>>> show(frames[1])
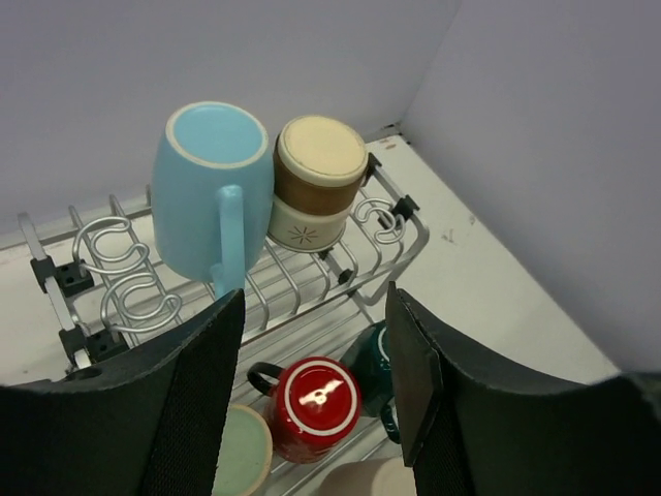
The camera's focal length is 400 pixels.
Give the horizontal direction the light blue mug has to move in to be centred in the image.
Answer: right
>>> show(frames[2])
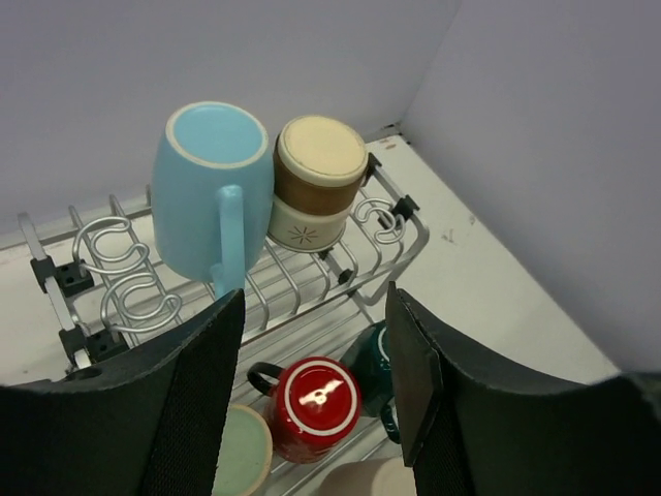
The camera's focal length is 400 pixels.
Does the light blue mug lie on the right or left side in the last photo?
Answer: left
